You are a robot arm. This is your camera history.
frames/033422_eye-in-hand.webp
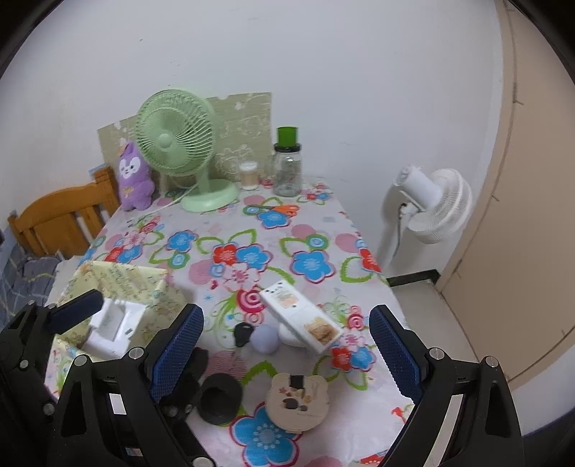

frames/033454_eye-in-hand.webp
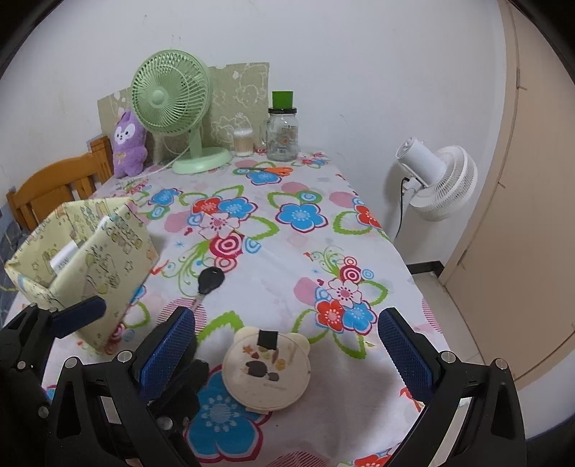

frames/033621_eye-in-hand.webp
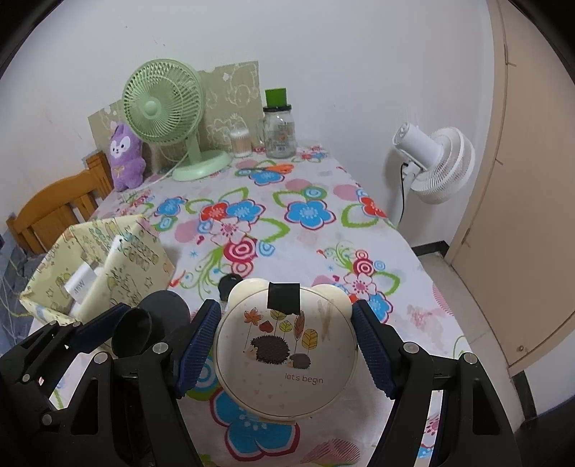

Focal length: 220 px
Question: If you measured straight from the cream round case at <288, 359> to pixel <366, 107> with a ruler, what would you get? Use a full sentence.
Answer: In the real scene, the cream round case at <288, 359> and pixel <366, 107> are separated by 765 mm, point to point.

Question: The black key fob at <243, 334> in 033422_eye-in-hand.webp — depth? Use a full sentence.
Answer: The distance from the camera to the black key fob at <243, 334> in 033422_eye-in-hand.webp is 290 mm.

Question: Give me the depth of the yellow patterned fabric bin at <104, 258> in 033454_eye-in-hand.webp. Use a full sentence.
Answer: The yellow patterned fabric bin at <104, 258> in 033454_eye-in-hand.webp is at a depth of 166 mm.

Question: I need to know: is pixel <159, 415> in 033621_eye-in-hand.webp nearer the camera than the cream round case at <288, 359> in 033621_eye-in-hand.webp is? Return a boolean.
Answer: true

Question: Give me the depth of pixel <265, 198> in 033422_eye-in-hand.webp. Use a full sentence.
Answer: Relative to the camera, pixel <265, 198> in 033422_eye-in-hand.webp sits at a depth of 592 mm.

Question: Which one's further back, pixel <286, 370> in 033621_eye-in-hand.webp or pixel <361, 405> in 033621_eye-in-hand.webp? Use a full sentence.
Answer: Between pixel <286, 370> in 033621_eye-in-hand.webp and pixel <361, 405> in 033621_eye-in-hand.webp, the more distant from the lens is pixel <361, 405> in 033621_eye-in-hand.webp.

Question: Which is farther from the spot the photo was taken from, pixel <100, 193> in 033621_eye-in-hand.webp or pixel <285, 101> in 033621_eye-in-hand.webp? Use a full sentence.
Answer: Of pixel <100, 193> in 033621_eye-in-hand.webp and pixel <285, 101> in 033621_eye-in-hand.webp, the camera is farther from pixel <100, 193> in 033621_eye-in-hand.webp.

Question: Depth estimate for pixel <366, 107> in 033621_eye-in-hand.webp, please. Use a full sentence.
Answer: In camera coordinates, pixel <366, 107> in 033621_eye-in-hand.webp has a depth of 596 mm.

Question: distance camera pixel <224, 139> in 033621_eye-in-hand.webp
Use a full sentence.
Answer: The distance from the camera to pixel <224, 139> in 033621_eye-in-hand.webp is 617 mm.

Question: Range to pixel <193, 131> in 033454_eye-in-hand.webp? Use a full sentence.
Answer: The depth of pixel <193, 131> in 033454_eye-in-hand.webp is 484 mm.

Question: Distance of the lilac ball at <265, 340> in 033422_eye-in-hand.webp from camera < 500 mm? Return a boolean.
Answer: true

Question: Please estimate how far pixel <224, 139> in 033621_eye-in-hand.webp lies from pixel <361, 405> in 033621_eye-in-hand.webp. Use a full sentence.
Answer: In the real scene, pixel <224, 139> in 033621_eye-in-hand.webp and pixel <361, 405> in 033621_eye-in-hand.webp are separated by 713 mm, point to point.

